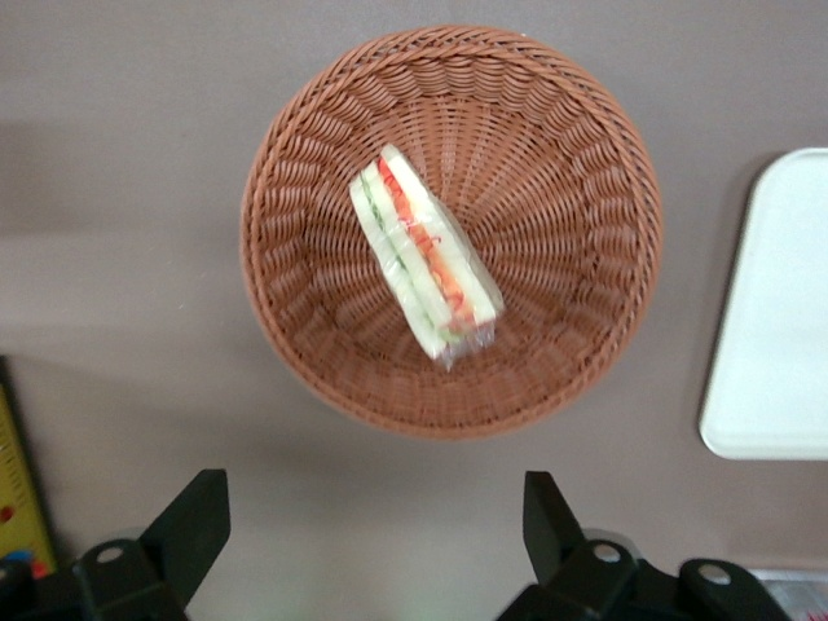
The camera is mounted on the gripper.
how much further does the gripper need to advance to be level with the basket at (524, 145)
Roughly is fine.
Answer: That'd be 22 cm.
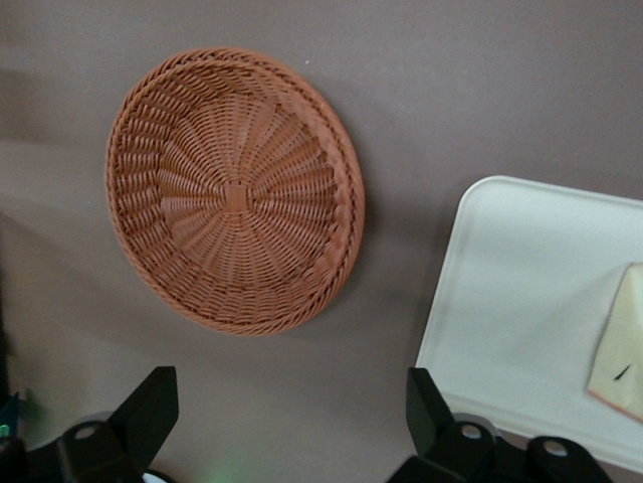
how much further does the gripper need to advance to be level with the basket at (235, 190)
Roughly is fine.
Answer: That'd be 29 cm.
